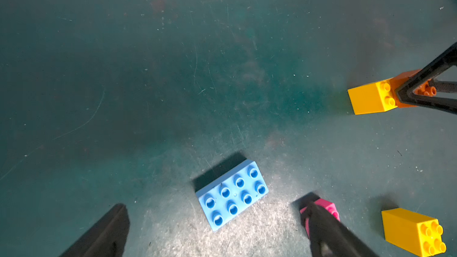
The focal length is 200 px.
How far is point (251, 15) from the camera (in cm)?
24.0
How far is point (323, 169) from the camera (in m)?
0.235
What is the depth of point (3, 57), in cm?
17.4
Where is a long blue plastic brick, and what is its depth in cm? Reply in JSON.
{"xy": [239, 188], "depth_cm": 18.4}
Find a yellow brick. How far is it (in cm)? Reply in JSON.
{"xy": [413, 231], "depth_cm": 21.6}
